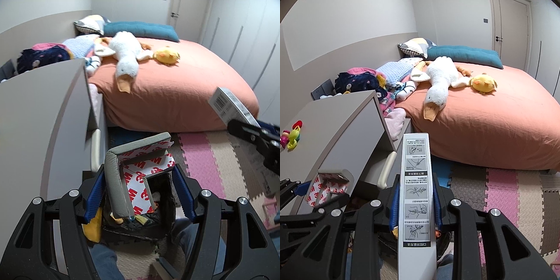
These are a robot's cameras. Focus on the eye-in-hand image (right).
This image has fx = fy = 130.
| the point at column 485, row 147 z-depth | 81 cm |
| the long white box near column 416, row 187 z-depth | 10 cm |
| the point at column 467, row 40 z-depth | 204 cm |
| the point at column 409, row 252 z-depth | 6 cm |
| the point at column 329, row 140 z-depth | 26 cm |
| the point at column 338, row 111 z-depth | 35 cm |
